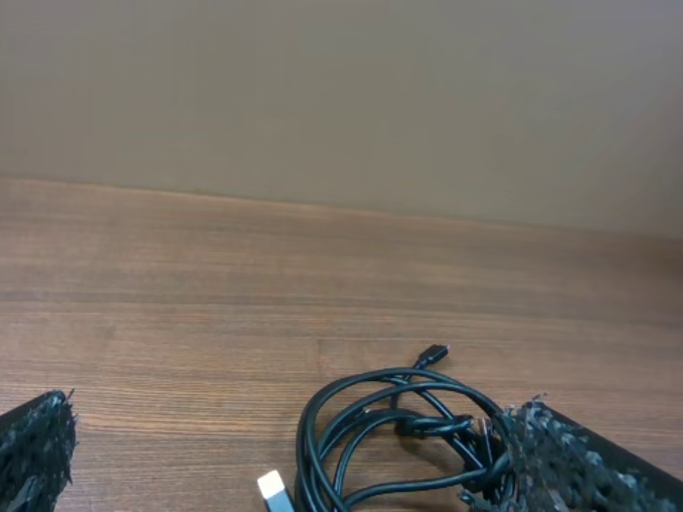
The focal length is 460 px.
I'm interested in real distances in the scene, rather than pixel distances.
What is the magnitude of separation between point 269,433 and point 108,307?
0.582ft

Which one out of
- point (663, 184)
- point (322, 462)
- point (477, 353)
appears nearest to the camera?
point (322, 462)

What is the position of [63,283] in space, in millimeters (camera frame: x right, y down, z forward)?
(-241, 24, 379)

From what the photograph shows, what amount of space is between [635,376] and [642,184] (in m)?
0.397

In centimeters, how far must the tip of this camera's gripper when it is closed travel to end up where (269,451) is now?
21.1

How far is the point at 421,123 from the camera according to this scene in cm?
60.7

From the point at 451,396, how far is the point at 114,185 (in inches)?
18.54

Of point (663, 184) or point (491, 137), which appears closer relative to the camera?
point (491, 137)

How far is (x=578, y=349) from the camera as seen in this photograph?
1.468 ft

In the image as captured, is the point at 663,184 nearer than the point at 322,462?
No

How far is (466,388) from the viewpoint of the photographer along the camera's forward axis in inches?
12.78

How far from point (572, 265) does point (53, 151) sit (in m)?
0.668

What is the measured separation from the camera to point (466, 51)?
1.869 ft

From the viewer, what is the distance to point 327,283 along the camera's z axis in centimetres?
46.4

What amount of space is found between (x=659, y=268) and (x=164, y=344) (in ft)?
2.110

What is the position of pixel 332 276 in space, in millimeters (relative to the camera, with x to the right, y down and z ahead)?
(-11, 21, 477)

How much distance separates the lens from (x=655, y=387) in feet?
1.380

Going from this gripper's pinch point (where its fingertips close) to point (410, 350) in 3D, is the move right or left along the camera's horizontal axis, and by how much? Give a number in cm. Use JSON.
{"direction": "right", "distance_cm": 6.7}

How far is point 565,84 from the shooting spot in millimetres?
614

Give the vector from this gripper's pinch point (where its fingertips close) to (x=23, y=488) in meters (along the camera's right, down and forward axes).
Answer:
(-0.047, 0.007, -0.019)

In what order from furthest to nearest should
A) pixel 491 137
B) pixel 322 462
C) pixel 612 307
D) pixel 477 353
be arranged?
pixel 491 137
pixel 612 307
pixel 477 353
pixel 322 462

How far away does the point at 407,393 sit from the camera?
351mm

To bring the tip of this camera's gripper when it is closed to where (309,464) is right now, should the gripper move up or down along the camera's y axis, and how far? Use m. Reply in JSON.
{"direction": "down", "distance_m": 0.086}

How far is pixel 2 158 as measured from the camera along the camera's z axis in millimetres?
531

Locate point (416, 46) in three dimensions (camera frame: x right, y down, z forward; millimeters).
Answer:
(87, -249, 556)

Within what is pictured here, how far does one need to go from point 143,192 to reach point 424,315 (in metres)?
0.376
